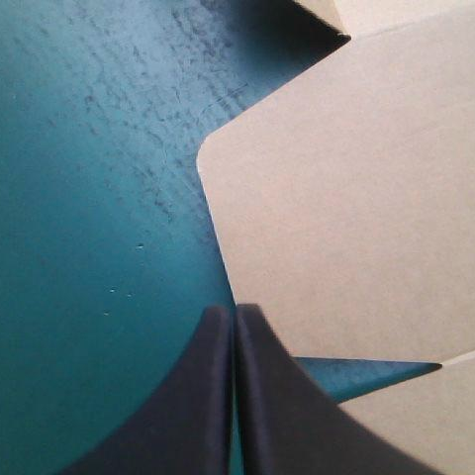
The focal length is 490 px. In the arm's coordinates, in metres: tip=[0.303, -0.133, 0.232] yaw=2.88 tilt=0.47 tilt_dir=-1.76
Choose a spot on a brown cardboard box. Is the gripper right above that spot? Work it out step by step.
Brown cardboard box: pixel (376, 193)
Going straight down, the gripper lands at: (241, 297)
Error right in the picture: about 0.077 m
Error up in the picture: about 0.056 m
Picture right, in the arm's axes = (cos(yaw), sin(yaw)) = (cos(2.88), sin(2.88)) = (-0.966, 0.259)
Picture up, in the arm's axes = (-sin(yaw), cos(yaw)) = (-0.259, -0.966)
Move = error right * picture right + error up * picture up = 0.077 * (-0.966, 0.259) + 0.056 * (-0.259, -0.966) = (-0.089, -0.034) m
New position = tip + move = (0.303, -0.133) + (-0.089, -0.034) = (0.214, -0.167) m
Distance to move = sqrt((-0.089)^2 + (-0.034)^2) = 0.095 m
Lined up (within 0.02 m)? 0.095 >= 0.02, so no
